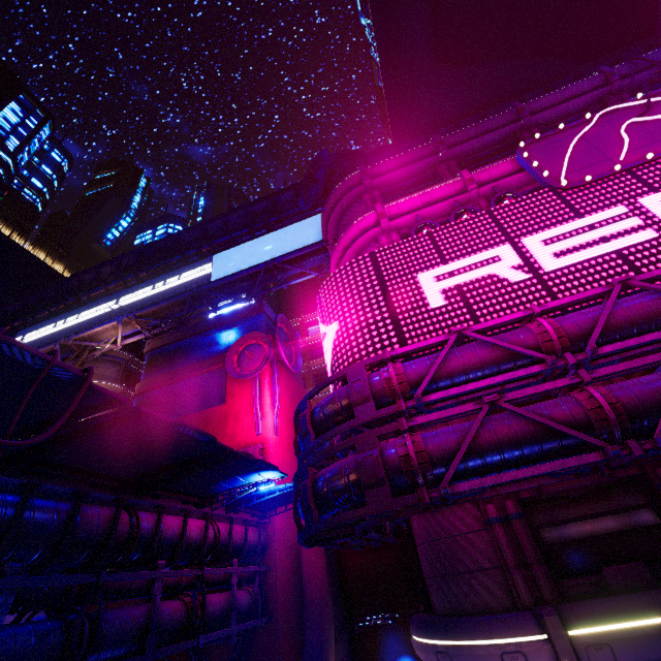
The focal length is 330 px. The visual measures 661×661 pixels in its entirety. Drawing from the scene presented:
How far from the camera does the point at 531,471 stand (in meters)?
8.16

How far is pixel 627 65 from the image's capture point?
63.5 feet

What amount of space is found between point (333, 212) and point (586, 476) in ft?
65.2

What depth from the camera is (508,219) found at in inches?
589

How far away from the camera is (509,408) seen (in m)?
8.88

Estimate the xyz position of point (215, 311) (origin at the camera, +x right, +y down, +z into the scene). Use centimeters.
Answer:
(-1208, -200, 3466)

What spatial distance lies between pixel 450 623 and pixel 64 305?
151 feet

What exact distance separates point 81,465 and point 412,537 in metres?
12.1

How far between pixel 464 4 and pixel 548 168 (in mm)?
37039

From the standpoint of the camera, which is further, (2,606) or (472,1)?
(472,1)

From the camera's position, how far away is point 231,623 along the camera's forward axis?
1455 centimetres

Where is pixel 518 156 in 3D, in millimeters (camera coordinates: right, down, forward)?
(9624, -8886, 16875)

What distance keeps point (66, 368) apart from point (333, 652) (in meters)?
19.7

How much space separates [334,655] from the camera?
55.5 ft

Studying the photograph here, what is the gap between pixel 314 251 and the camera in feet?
103

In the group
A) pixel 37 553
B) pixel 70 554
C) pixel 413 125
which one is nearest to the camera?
pixel 37 553

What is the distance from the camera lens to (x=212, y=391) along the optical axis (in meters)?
27.3

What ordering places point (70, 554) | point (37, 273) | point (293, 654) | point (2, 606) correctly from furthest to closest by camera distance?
point (37, 273) → point (293, 654) → point (70, 554) → point (2, 606)

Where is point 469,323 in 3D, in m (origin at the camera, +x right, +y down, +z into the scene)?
(5.38, -0.26, 12.79)

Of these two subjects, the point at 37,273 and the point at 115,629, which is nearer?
the point at 115,629

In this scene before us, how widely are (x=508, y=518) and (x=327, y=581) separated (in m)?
13.3

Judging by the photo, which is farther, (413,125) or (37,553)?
(413,125)

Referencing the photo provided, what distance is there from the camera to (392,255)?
16.0 m
